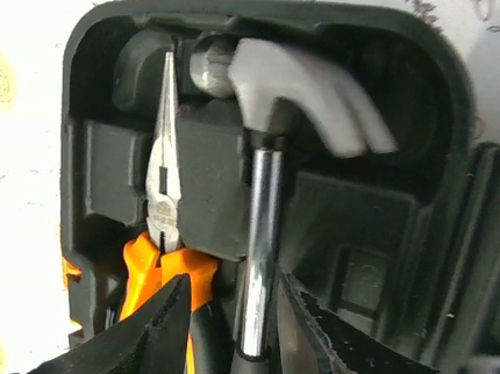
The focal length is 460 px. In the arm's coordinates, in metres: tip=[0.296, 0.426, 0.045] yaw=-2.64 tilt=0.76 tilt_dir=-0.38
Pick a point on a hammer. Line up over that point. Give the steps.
Hammer: at (276, 80)
Spot straight below the gripper: (245, 276)
Error right in the picture ≈ 0.014 m
Error up in the picture ≈ 0.063 m
Picture right, in the arm's axes = (cos(yaw), sin(yaw)) = (cos(-2.64), sin(-2.64)) = (-0.877, -0.481)
Picture up, in the arm's axes = (-sin(yaw), cos(yaw)) = (0.481, -0.877)
Move = error right × picture right + error up × picture up = 0.014 × (-0.877, -0.481) + 0.063 × (0.481, -0.877) = (0.018, -0.062) m
Target = tip + move = (0.296, 0.426) + (0.018, -0.062) = (0.314, 0.364) m
Length of the move = √(0.018² + (-0.062)²) = 0.065 m
Lined up to begin with (within 0.02 m)? 0.065 ≥ 0.02, so no
